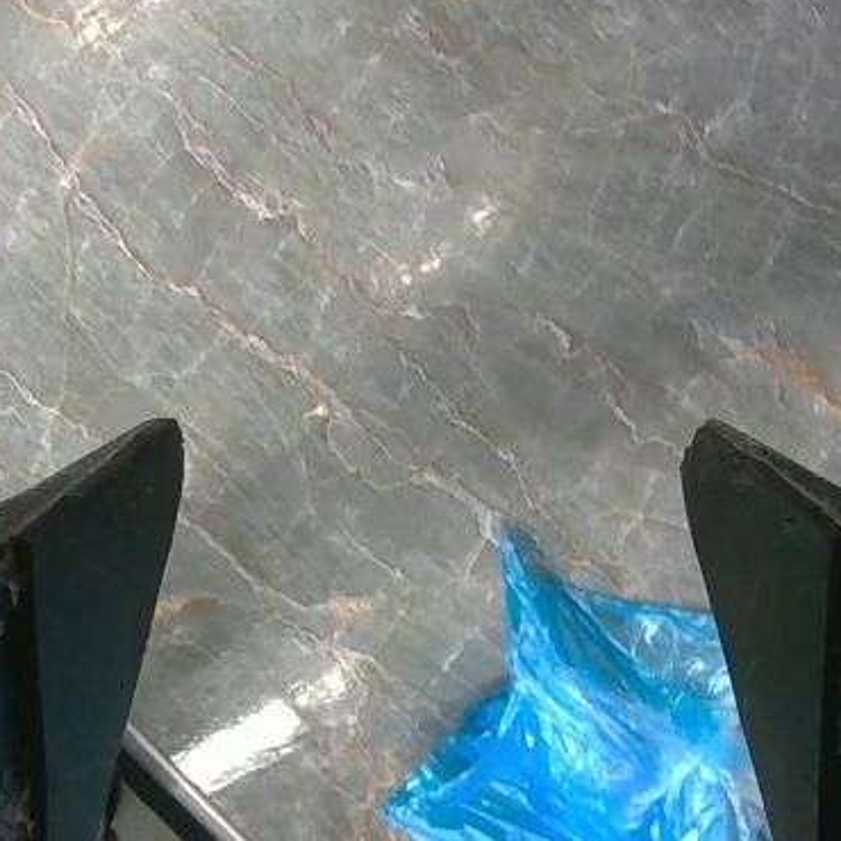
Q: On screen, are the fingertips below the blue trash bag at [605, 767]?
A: No.
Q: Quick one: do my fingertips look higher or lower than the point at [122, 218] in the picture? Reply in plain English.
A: In the picture, the fingertips appear lower than the point at [122, 218].
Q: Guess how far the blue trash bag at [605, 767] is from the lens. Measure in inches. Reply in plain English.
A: Maybe 10.9 inches.
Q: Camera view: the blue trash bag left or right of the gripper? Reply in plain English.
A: Right, that's it.
